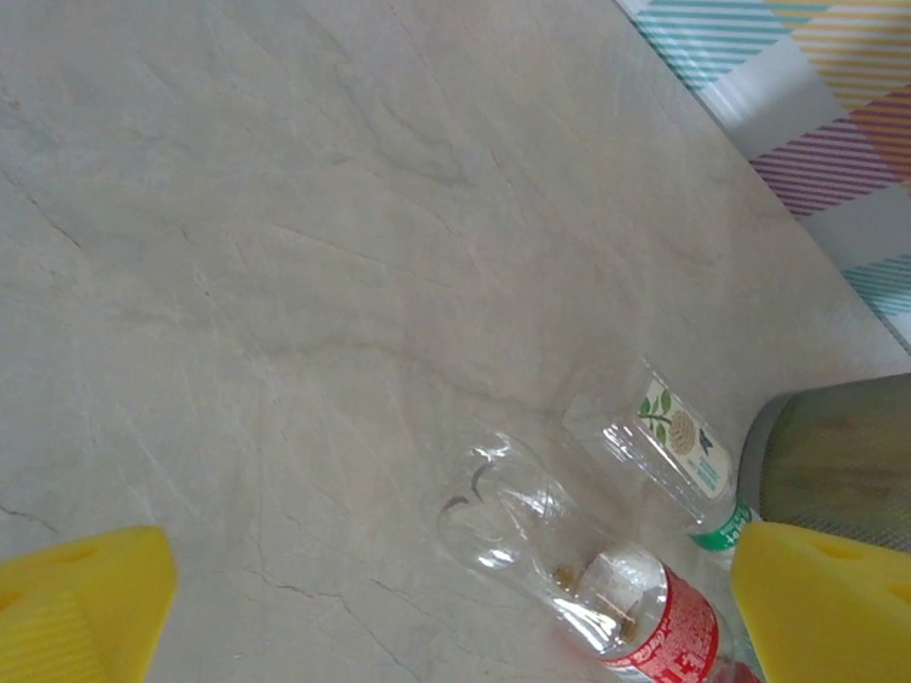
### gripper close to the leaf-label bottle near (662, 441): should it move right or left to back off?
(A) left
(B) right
A

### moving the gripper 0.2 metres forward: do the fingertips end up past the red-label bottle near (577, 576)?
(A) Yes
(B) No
A

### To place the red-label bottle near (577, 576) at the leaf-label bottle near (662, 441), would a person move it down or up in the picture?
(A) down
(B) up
B

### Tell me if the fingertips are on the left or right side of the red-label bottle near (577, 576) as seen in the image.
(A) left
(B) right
A

